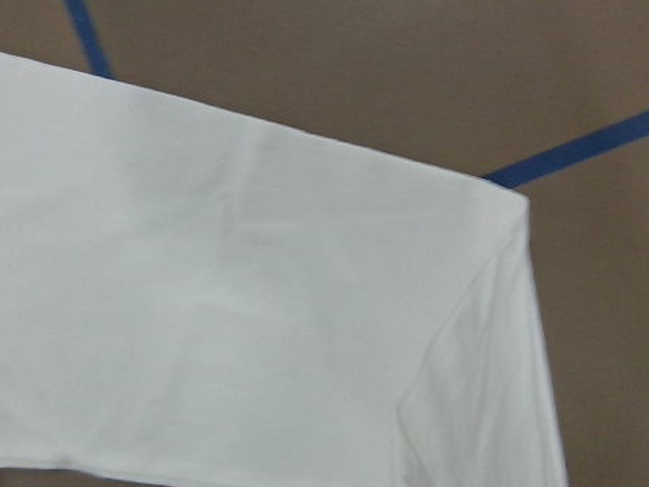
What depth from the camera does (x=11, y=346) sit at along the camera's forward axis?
32.6 cm

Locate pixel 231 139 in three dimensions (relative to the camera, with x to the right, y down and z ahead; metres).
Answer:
(-0.043, -0.049, 0.299)

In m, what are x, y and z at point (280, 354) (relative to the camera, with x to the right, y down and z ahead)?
(-0.021, 0.052, 0.301)

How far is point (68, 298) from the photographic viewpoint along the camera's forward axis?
31.9cm

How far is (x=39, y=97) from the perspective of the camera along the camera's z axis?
31.6 centimetres

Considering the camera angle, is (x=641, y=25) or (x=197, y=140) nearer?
(x=641, y=25)

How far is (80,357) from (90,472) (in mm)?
58

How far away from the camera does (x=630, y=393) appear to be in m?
0.273

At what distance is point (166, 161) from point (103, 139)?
34 mm

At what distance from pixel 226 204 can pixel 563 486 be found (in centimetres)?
19.6

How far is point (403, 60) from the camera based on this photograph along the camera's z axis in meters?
0.283

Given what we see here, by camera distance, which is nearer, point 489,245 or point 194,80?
point 489,245

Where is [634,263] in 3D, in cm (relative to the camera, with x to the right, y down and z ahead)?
(13.3, 0.9, 27.0)

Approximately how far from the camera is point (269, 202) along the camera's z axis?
0.298 metres

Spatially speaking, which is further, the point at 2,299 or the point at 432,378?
the point at 2,299

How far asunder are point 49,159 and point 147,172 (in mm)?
51

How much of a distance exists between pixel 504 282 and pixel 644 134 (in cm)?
8.6

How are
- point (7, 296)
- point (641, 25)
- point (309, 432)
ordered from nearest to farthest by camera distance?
1. point (641, 25)
2. point (309, 432)
3. point (7, 296)

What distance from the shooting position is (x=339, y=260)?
0.293 metres

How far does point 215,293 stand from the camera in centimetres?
30.5

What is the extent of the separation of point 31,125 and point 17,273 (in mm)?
73

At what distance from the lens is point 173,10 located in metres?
0.302

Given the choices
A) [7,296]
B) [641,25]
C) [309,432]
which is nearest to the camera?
[641,25]
